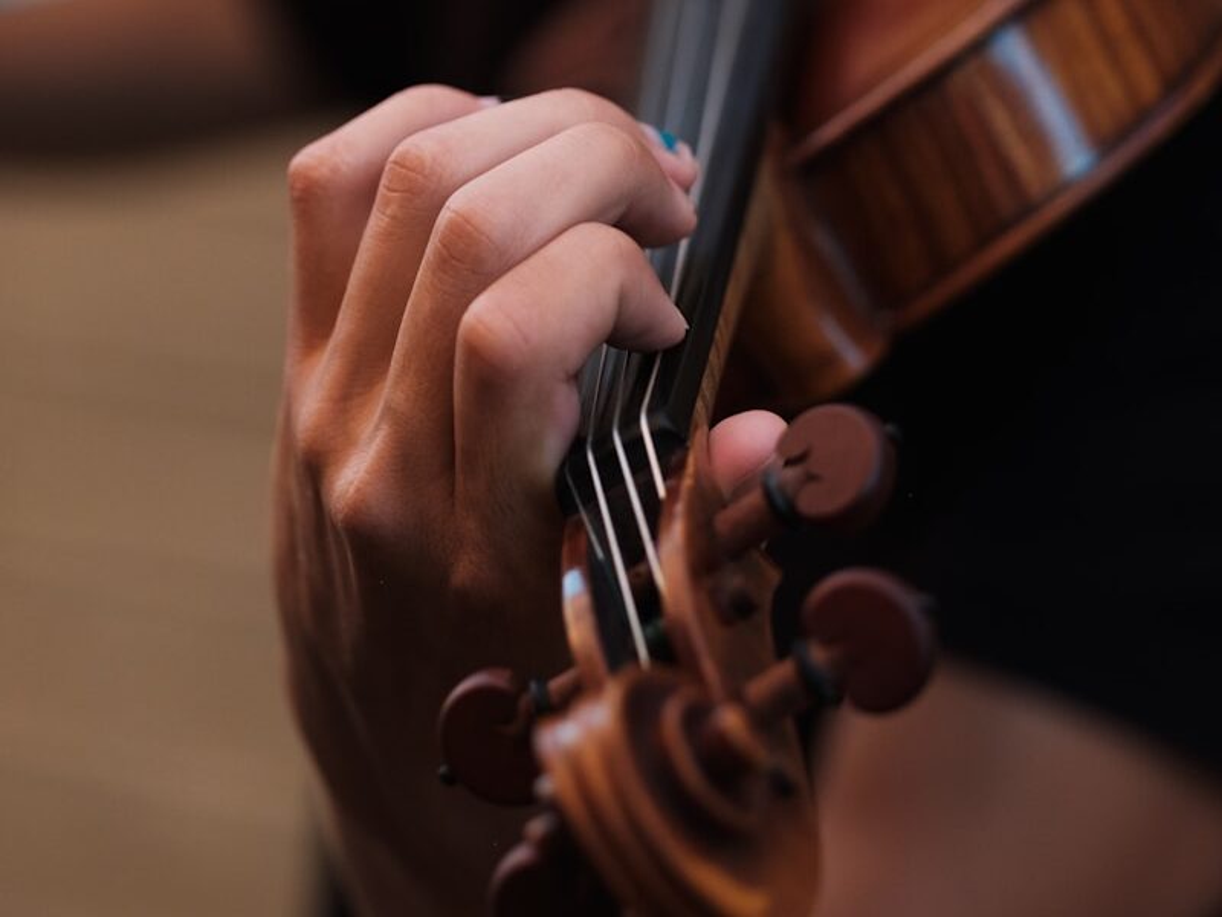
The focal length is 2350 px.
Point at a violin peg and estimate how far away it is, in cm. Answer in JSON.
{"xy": [814, 480], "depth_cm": 44.4}
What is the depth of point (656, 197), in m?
0.548
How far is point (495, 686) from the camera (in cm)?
45.5
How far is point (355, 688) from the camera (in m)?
0.578
